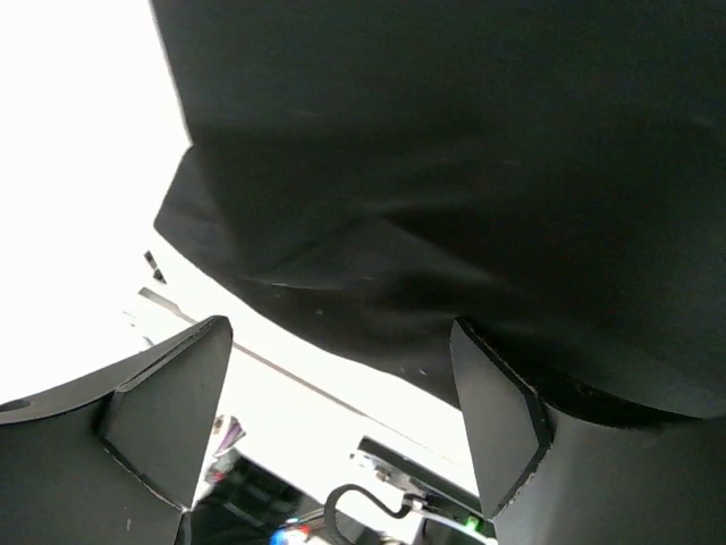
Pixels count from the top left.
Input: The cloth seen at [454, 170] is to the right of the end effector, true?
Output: yes
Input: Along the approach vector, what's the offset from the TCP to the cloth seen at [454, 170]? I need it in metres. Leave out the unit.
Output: 0.006
